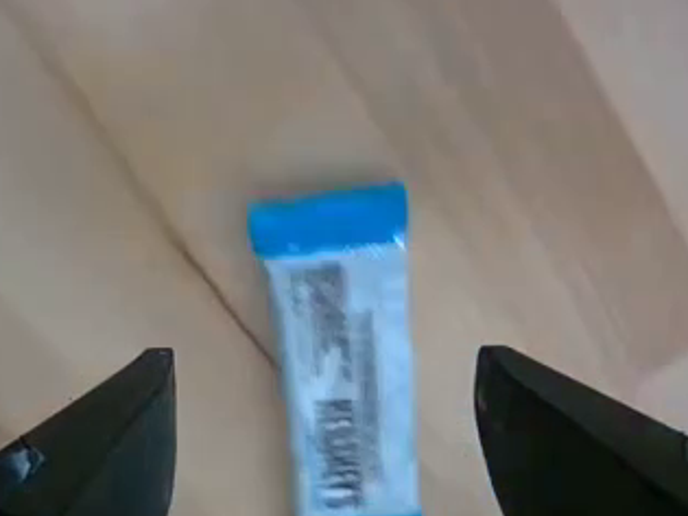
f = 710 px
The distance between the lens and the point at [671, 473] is 71mm.
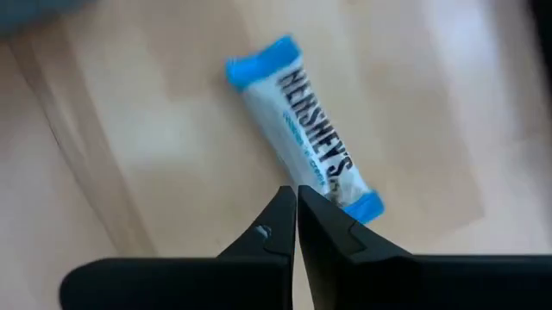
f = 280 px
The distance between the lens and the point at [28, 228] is 121mm.
